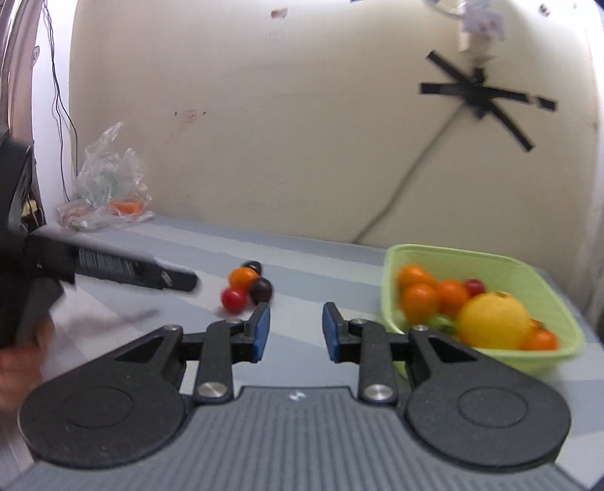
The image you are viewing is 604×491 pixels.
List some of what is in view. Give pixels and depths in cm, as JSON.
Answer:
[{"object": "big yellow fruit", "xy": [493, 321], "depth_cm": 15.7}, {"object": "green tray", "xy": [502, 260], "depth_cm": 25.3}]

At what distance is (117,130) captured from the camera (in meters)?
0.541

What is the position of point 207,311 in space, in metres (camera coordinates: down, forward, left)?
(0.068, 0.265, 0.086)

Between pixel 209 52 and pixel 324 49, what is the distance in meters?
0.221

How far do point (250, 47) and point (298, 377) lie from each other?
0.484 metres

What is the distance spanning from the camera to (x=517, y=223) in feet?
1.118

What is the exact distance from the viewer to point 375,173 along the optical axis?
406 millimetres

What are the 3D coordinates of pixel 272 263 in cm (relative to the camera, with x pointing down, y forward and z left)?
(2.7, 37.5, 3.0)

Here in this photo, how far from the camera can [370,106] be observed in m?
0.370

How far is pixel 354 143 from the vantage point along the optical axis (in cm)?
40.0

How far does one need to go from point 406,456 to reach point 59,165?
3.398 ft

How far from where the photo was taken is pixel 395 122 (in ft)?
1.201

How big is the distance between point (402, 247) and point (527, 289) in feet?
0.494

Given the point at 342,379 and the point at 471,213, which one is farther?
the point at 471,213

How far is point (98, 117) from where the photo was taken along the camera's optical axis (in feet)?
1.904

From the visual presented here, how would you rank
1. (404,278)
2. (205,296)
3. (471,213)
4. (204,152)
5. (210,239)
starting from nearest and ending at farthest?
(404,278)
(205,296)
(471,213)
(210,239)
(204,152)

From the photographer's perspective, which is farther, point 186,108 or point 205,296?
point 186,108

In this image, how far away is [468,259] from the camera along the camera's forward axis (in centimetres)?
26.9
